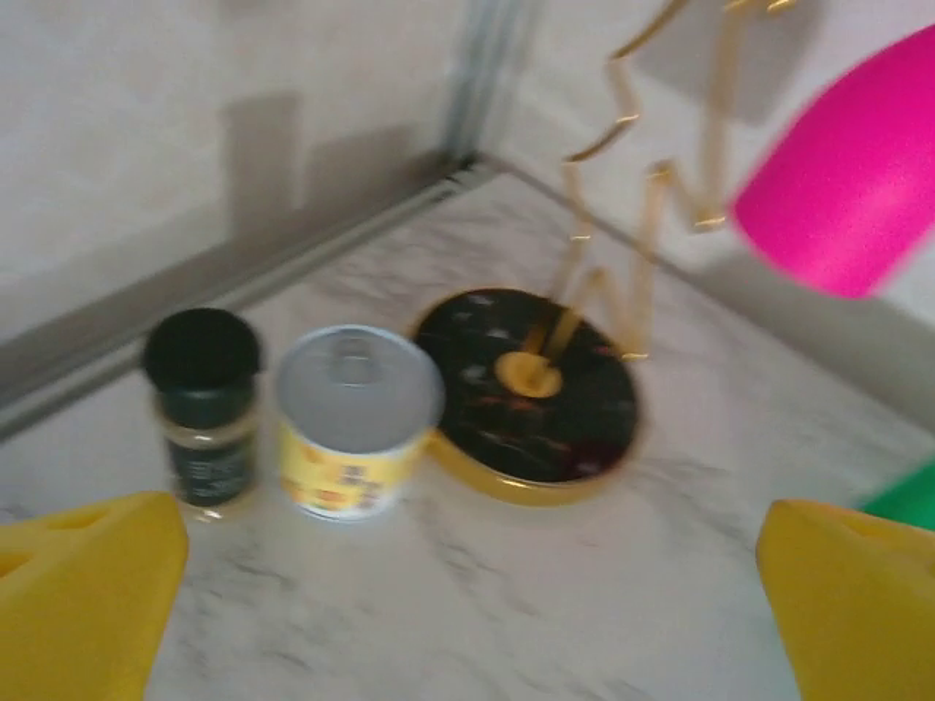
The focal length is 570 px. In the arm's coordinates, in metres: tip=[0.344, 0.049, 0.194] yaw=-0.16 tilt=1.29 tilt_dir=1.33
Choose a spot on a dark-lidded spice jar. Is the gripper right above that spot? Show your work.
Dark-lidded spice jar: at (202, 357)
Going straight down, the gripper lands: below the image
Error right in the image ~ -0.074 m
Error up in the image ~ 0.084 m
Image right, in the arm's axes = (cos(yaw), sin(yaw)) = (cos(-0.16), sin(-0.16)) = (0.987, -0.159)
Image up, in the arm's axes = (-sin(yaw), cos(yaw)) = (0.159, 0.987)
Move = error right * image right + error up * image up = -0.074 * (0.987, -0.159) + 0.084 * (0.159, 0.987) = (-0.060, 0.095) m
Goal = tip + move = (0.344, 0.049) + (-0.060, 0.095) = (0.284, 0.144) m
Distance to move = sqrt((-0.060)**2 + 0.095**2) = 0.112 m
Lined up (within 0.02 m)? 0.112 >= 0.02, so no
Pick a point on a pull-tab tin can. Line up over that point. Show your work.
Pull-tab tin can: at (358, 390)
Going straight down, the gripper lands: below the image
Error right in the image ~ -0.020 m
Error up in the image ~ 0.119 m
Image right, in the arm's axes = (cos(yaw), sin(yaw)) = (cos(-0.16), sin(-0.16)) = (0.987, -0.159)
Image up, in the arm's axes = (-sin(yaw), cos(yaw)) = (0.159, 0.987)
Move = error right * image right + error up * image up = -0.020 * (0.987, -0.159) + 0.119 * (0.159, 0.987) = (-0.001, 0.121) m
Goal = tip + move = (0.344, 0.049) + (-0.001, 0.121) = (0.343, 0.170) m
Distance to move = sqrt((-0.001)**2 + 0.121**2) = 0.121 m
Already lined up (within 0.02 m)? 0.121 >= 0.02, so no
